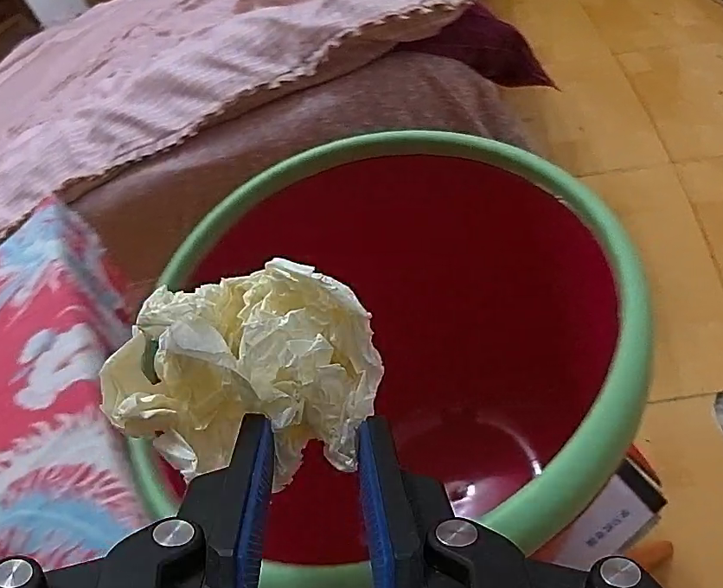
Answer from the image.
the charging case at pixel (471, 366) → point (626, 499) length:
No charging case in view
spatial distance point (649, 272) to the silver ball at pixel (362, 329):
Not in frame
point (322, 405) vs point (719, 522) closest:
Point (322, 405)
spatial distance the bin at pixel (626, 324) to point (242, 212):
21.4 cm
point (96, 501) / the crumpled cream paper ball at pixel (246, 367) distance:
11.7 cm
